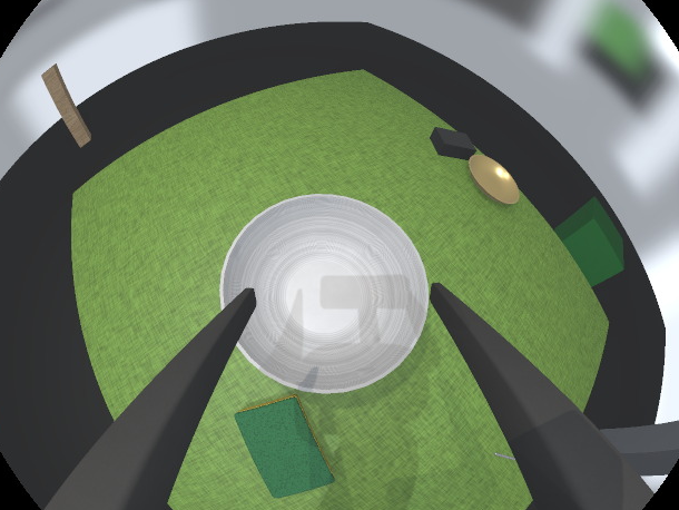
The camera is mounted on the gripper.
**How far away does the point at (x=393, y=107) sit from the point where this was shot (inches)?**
17.0 in, roughly.

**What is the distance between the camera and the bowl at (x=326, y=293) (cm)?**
The camera is 24.4 cm from the bowl at (x=326, y=293).

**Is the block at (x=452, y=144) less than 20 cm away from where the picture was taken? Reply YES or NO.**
NO

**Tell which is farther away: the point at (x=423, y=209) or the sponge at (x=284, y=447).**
The point at (x=423, y=209) is the more distant one.

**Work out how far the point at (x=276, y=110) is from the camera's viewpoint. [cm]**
Maybe 37.8 cm.

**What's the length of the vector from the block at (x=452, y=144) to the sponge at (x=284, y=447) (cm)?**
That's roughly 46.6 cm.

